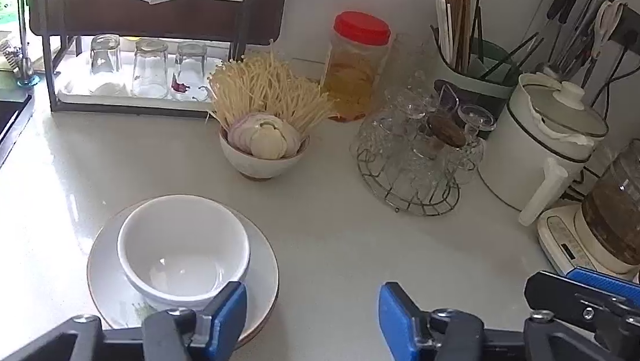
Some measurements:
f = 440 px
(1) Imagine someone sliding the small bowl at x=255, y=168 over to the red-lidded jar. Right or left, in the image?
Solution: Right.
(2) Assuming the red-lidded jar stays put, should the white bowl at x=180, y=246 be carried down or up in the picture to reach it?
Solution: Up.
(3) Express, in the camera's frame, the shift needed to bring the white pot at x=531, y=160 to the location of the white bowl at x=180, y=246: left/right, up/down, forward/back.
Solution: Left by 18.7 inches; down by 4.1 inches; back by 7.3 inches.
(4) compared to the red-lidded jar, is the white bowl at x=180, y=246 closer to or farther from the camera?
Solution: Closer.
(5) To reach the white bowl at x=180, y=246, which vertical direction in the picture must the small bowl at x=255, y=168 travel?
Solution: Down.
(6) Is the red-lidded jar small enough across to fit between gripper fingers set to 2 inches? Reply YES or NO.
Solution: NO.
